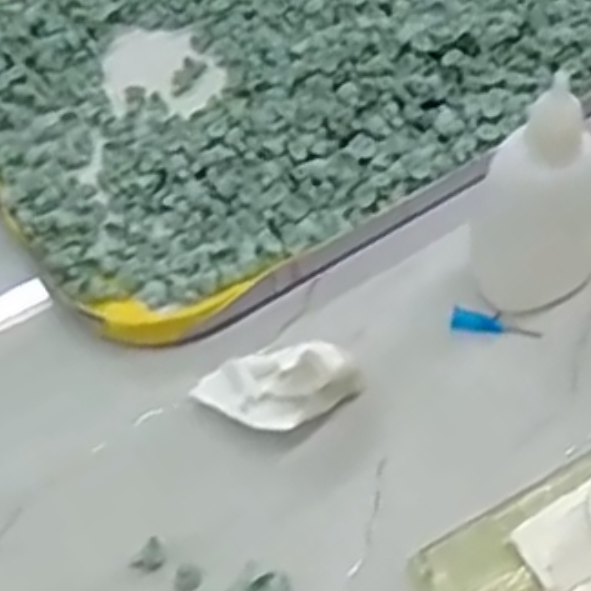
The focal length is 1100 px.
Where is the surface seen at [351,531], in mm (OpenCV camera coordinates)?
(17, 71, 326)

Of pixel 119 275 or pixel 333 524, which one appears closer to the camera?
pixel 333 524

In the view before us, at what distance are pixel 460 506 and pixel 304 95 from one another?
16.3 centimetres

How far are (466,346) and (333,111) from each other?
0.103m

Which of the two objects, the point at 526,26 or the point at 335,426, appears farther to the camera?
the point at 526,26

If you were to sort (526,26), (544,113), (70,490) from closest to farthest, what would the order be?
(544,113) → (70,490) → (526,26)

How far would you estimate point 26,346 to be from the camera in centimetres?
37.6

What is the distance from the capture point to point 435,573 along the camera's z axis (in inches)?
12.35

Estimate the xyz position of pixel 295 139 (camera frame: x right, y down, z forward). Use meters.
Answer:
(0.000, -0.057, 0.398)

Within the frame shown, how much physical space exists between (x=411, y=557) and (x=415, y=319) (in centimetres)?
8.5

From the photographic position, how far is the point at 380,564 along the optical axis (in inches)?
12.56

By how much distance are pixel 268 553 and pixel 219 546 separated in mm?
15

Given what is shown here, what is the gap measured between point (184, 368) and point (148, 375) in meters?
0.012

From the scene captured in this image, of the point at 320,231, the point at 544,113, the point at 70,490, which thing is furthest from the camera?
the point at 320,231

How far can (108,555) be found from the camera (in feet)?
1.083

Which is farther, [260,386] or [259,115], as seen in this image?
[259,115]

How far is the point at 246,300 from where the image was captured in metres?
0.365

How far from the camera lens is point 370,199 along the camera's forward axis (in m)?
0.384

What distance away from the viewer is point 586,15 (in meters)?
0.426

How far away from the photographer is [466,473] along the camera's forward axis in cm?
33.4

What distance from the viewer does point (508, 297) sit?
1.195ft

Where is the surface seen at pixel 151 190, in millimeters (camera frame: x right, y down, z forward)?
(-51, -38, 397)

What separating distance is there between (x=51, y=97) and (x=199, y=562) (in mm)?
201
